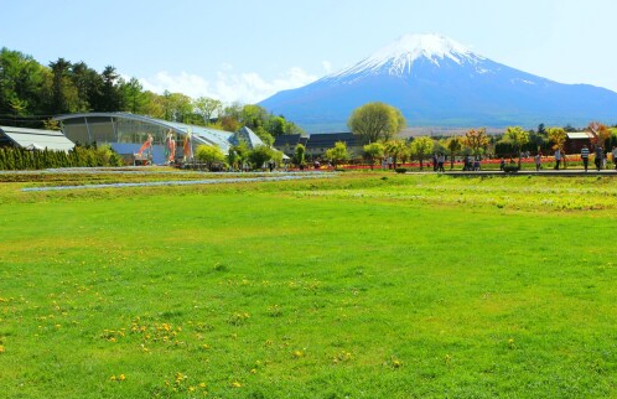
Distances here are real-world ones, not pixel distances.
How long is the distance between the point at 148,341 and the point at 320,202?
62.3ft

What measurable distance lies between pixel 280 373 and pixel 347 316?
1.97 meters

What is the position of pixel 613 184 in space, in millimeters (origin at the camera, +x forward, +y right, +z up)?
(30086, 15904, 812)

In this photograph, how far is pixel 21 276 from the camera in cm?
1106

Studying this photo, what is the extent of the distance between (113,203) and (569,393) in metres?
25.2

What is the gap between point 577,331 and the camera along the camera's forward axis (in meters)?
6.93

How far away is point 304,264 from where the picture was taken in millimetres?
11373

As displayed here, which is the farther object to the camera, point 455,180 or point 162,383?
point 455,180

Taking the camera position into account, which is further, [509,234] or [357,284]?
[509,234]

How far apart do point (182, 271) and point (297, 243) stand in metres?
3.66

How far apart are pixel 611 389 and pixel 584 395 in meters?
0.31

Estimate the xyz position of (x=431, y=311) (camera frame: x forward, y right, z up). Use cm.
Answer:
(796, 169, -154)

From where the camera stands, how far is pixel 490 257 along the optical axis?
11.5m

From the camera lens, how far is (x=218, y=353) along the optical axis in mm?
6796

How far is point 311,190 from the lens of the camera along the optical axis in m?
35.3

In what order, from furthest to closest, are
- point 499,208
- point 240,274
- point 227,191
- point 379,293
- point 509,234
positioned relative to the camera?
point 227,191 → point 499,208 → point 509,234 → point 240,274 → point 379,293

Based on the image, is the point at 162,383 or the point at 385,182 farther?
the point at 385,182

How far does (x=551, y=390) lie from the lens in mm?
5520

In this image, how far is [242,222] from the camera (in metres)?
19.0

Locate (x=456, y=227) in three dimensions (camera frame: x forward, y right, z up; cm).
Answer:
(1609, 413, -77)

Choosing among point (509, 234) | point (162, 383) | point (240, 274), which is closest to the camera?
point (162, 383)

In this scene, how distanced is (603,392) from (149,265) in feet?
28.7

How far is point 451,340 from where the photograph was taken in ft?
22.4
